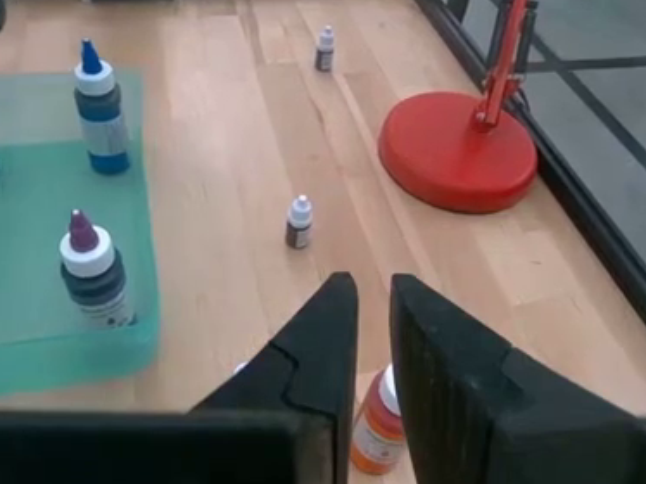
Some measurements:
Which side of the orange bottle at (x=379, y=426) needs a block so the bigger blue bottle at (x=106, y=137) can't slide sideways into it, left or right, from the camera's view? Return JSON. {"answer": "left"}
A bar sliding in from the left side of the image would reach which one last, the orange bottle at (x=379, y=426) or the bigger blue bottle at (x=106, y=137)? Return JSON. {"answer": "the orange bottle"}
